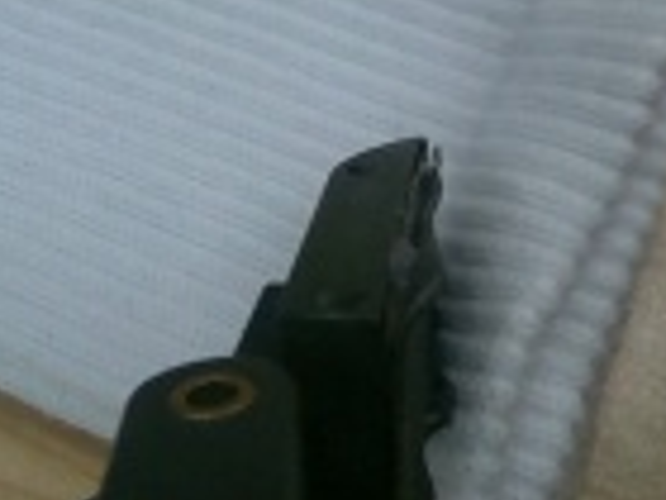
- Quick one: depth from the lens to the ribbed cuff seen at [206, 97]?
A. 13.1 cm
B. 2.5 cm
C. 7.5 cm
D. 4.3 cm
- A
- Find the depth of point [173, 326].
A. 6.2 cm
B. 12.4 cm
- B
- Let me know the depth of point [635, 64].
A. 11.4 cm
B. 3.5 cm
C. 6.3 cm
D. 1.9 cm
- A
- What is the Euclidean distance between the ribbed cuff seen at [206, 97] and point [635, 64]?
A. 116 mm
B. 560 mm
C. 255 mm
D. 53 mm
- D
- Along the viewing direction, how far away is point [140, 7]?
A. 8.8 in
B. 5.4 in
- B
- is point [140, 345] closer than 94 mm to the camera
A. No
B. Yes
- A
